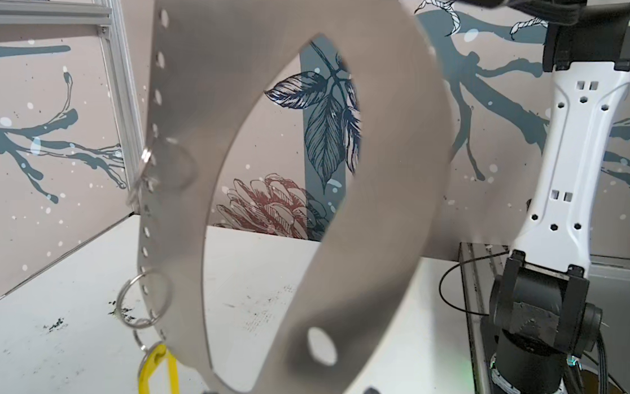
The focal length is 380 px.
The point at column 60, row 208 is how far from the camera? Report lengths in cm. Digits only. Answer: 72.4
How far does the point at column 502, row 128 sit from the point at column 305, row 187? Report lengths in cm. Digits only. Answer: 36.8
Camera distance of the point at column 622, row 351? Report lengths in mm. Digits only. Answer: 507
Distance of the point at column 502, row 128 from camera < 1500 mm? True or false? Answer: true
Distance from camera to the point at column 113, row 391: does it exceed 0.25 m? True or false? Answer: true
